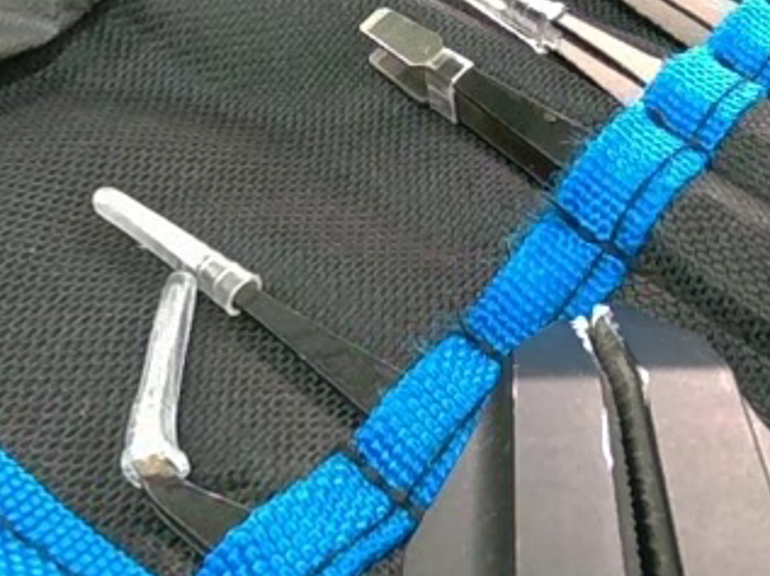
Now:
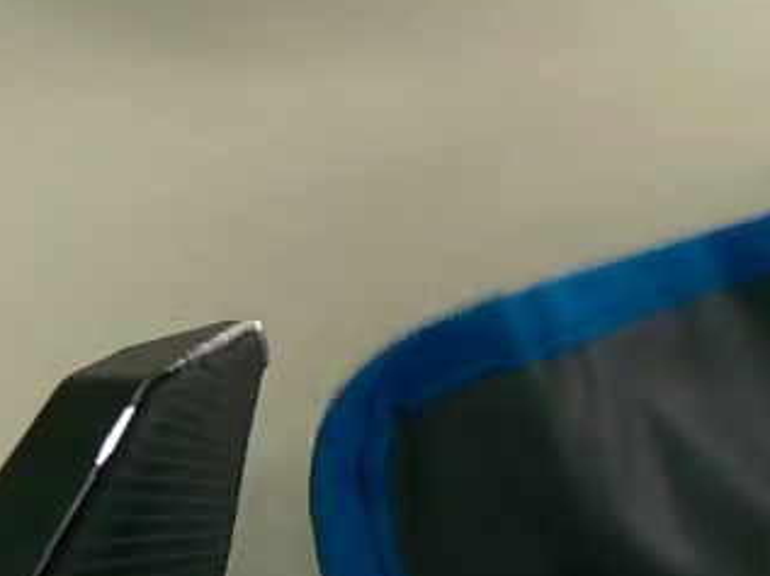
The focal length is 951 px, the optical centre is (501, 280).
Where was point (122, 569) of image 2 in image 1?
on the gripper
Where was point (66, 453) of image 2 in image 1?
on the gripper
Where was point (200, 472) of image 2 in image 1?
on the gripper
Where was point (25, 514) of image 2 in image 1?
on the gripper
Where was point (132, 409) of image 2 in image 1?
on the gripper
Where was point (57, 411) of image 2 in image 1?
on the gripper
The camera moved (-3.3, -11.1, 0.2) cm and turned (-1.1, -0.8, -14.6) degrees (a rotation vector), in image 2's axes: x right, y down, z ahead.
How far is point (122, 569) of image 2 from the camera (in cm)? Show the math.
Same point in image 1: it moves with the camera, so can't triangulate
Depth ≈ 6.6 cm
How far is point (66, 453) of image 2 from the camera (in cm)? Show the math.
Same point in image 1: it moves with the camera, so can't triangulate
Depth ≈ 6.6 cm
